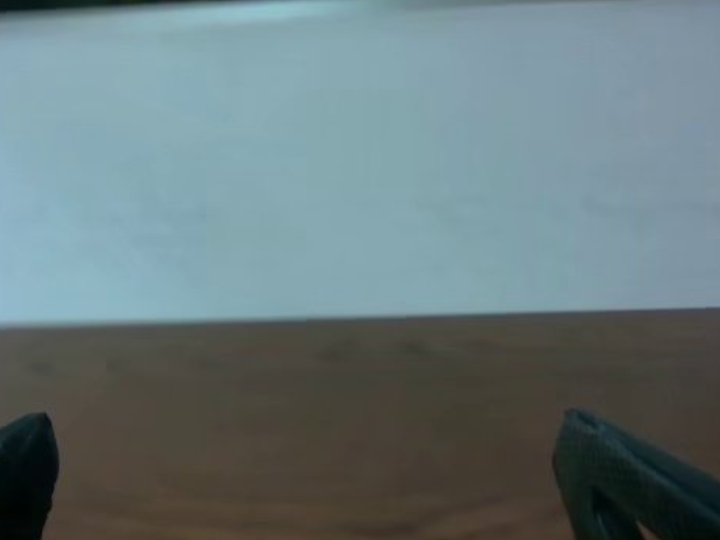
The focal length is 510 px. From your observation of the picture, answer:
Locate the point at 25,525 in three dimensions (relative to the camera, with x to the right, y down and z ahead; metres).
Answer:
(-0.057, 0.044, 0.080)

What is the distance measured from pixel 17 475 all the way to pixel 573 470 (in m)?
0.096

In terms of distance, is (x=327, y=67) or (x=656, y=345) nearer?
(x=327, y=67)

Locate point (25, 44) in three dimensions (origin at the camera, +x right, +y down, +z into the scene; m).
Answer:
(-0.356, -0.242, 0.499)

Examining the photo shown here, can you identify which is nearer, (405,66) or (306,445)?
(306,445)

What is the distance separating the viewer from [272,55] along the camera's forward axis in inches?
20.62

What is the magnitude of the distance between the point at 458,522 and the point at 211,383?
0.266 meters

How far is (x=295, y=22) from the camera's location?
0.515m

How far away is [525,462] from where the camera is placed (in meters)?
0.407

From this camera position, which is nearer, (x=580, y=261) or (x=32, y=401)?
(x=32, y=401)

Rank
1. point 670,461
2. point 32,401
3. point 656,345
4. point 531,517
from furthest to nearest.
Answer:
point 656,345 → point 32,401 → point 531,517 → point 670,461

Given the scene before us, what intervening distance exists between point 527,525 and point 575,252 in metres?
0.366

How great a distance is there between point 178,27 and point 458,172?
339 mm

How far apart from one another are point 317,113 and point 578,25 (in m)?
0.279

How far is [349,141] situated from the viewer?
1.841 ft

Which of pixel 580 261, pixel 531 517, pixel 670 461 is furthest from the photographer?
pixel 580 261

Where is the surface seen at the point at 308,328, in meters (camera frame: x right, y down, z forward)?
(-0.064, 0.071, 0.610)

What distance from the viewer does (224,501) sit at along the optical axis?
0.357 meters

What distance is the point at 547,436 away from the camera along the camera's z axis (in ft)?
1.437

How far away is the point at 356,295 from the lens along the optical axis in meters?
0.627

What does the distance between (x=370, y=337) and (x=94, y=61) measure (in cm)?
43.0

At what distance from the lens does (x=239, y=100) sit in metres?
0.537

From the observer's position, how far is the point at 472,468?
1.309 feet
